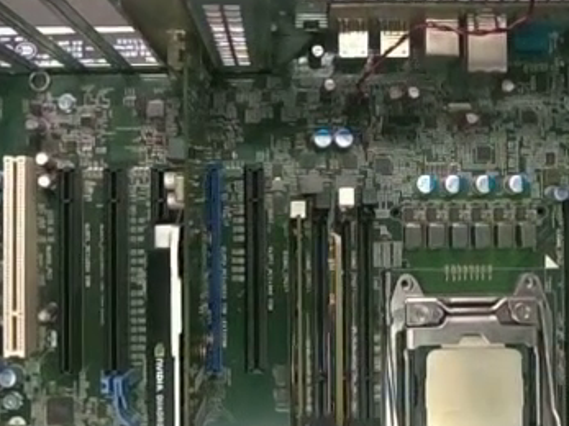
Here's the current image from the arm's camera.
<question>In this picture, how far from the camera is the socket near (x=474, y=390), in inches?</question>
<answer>Roughly 11.2 inches.</answer>
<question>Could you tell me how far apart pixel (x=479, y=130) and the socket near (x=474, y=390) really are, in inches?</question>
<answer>Roughly 4.6 inches.</answer>
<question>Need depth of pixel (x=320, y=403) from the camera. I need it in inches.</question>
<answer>Roughly 11.4 inches.</answer>
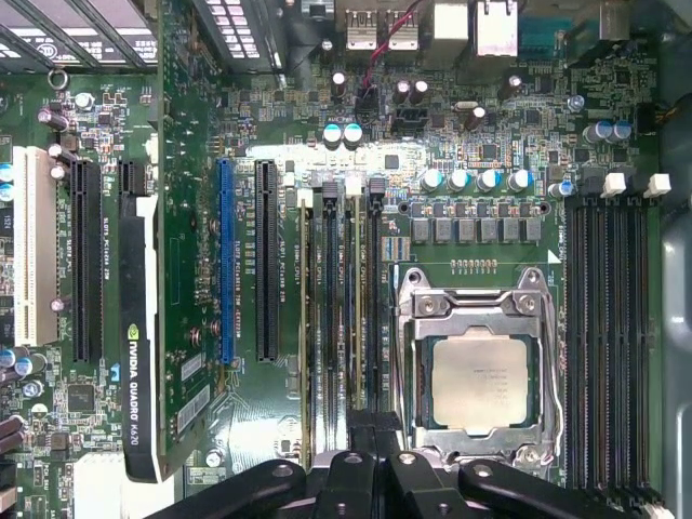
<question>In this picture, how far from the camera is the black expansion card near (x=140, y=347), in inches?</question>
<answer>Roughly 5.0 inches.</answer>
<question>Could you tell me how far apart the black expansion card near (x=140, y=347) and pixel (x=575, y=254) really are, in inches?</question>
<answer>Roughly 7.3 inches.</answer>
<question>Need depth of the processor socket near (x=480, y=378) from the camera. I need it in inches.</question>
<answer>Roughly 7.6 inches.</answer>
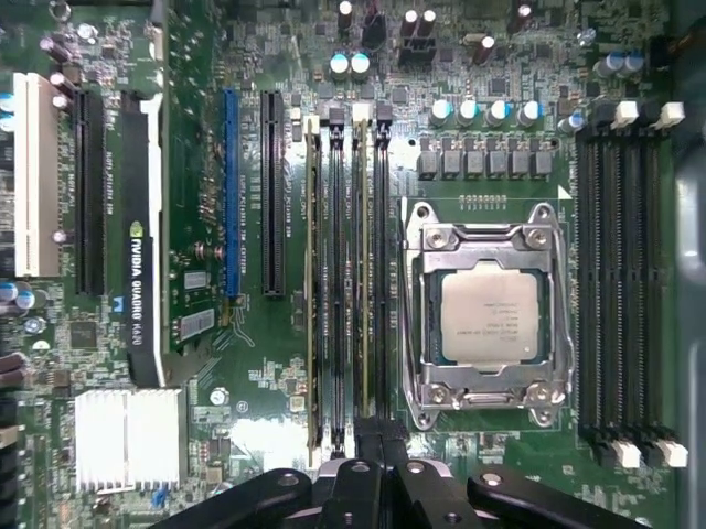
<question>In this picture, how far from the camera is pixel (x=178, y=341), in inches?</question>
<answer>Roughly 5.3 inches.</answer>
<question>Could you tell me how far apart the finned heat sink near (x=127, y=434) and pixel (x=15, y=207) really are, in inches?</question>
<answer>Roughly 4.2 inches.</answer>
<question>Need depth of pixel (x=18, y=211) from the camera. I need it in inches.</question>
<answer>Roughly 7.1 inches.</answer>
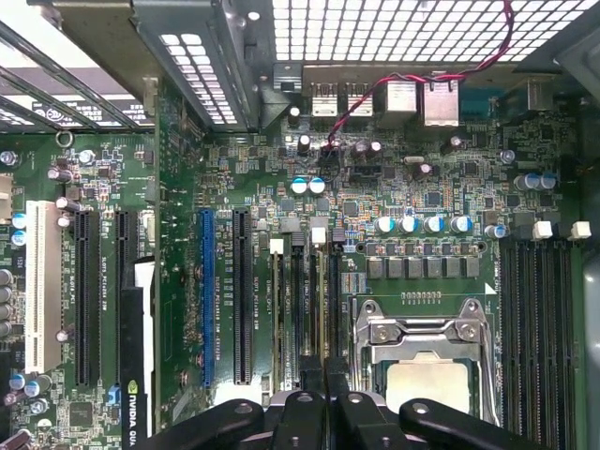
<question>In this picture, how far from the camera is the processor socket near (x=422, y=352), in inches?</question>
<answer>Roughly 7.6 inches.</answer>
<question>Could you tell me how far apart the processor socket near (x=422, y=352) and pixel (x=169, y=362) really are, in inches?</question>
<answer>Roughly 5.0 inches.</answer>
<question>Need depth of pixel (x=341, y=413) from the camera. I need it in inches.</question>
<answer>Roughly 4.1 inches.</answer>
